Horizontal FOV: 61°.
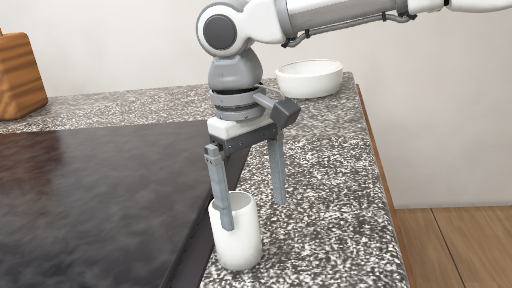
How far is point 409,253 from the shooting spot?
6.724 ft

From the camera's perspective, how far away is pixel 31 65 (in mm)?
1577

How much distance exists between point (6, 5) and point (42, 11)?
199mm

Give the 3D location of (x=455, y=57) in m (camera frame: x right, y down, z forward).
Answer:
(0.946, -0.410, 2.055)

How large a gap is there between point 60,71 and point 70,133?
4.243ft

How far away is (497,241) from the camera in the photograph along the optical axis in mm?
2053

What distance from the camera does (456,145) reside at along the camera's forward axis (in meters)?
2.22

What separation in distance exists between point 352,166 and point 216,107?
0.44 m

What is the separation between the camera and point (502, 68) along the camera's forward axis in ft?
6.71

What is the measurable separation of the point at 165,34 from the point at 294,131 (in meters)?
1.35

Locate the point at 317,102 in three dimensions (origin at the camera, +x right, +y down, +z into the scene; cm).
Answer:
(18.4, -12.4, 129.3)

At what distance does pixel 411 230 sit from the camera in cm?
221.3

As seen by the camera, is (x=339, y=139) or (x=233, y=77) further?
(x=339, y=139)

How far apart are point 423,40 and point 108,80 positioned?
1.62 meters

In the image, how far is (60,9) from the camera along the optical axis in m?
2.23

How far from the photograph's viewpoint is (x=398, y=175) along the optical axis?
233.2cm

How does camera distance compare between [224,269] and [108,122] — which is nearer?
[224,269]

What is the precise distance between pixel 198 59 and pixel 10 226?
1.57 meters

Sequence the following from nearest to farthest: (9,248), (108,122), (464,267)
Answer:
1. (9,248)
2. (108,122)
3. (464,267)

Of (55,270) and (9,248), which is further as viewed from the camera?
(9,248)

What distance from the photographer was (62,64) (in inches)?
92.45

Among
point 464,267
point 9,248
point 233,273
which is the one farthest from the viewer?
point 464,267

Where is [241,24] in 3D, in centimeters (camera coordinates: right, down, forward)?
(-1.6, -13.0, 47.0)
